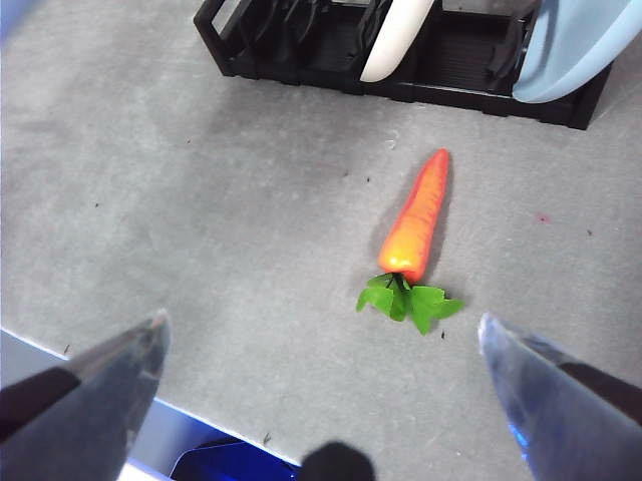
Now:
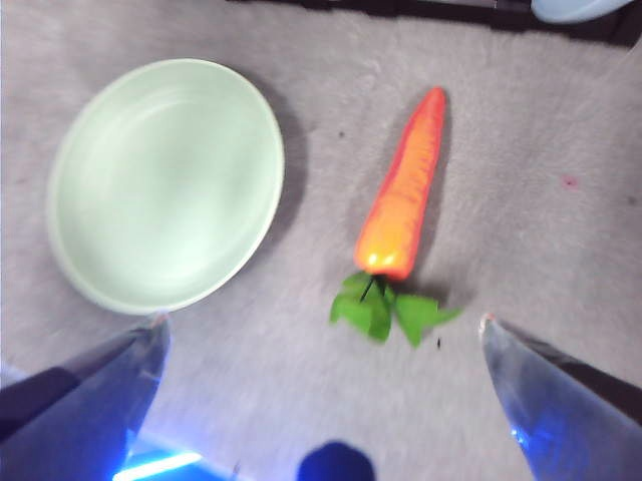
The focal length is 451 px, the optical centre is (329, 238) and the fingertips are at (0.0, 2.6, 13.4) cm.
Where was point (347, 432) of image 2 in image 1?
[365, 406]
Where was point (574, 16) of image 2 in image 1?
[543, 95]
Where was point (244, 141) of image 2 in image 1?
[289, 182]
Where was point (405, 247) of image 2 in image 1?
[419, 253]
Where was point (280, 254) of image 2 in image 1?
[315, 265]
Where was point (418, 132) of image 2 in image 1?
[429, 176]
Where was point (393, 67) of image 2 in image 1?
[409, 135]
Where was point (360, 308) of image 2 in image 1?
[385, 291]
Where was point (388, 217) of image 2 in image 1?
[406, 231]
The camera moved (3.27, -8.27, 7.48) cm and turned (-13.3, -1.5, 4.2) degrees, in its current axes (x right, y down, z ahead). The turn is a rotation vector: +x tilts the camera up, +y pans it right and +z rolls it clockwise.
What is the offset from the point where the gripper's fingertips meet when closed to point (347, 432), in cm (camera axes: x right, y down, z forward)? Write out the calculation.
In image 1: (365, 406)
Lens distortion: small
Without the rotation = (365, 406) rotated by (13.3, 1.5, -4.2) degrees = (383, 292)
Disparity in y = 292 - 432 = -140 px
Pixels from centre = 292 - 238 = 54 px
Depth = (focal length * move down - pixels from centre * move ahead) / disparity = (451 * (-8.27) - 54 * 7.48) / (-140) = (-3729.77 - 403.92) / (-140) = -4133.69 / (-140) = 29.5 cm
Right of the camera = (x - centre x) * depth / focal length = (347 - 329) * 29.5 / 451 = 1.2 cm
Down from the camera = (y - centre y) * depth / focal length = (432 - 238) * 29.5 / 451 = 12.7 cm
From the fingertips = (right, down, depth) - fingertips = (1.2, 12.7, 29.5) - (0.0, 2.6, 13.4) = (1.2, 10.1, 16.1) cm
Would closing now pinch that exact spot? no
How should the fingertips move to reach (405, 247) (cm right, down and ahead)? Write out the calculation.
In image 1: (419, 253)
Lens distortion: small
Without the rotation = (419, 253) rotated by (13.3, 1.5, -4.2) degrees = (430, 140)
Disparity in y = 140 - 247 = -107 px
Pixels from centre = 140 - 238 = -98 px
Depth = (focal length * move down - pixels from centre * move ahead) / disparity = (451 * (-8.27) - (-98) * 7.48) / (-107) = (-3729.77 - (-733.04)) / (-107) = -2996.73 / (-107) = 28.0 cm
Right of the camera = (x - centre x) * depth / focal length = (405 - 329) * 28.0 / 451 = 4.7 cm
Down from the camera = (y - centre y) * depth / focal length = (247 - 238) * 28.0 / 451 = 0.6 cm
From the fingertips = (right, down, depth) - fingertips = (4.7, 0.6, 28.0) - (0.0, 2.6, 13.4) = (4.7, -2.0, 14.6) cm
Would closing now pinch that exact spot? no
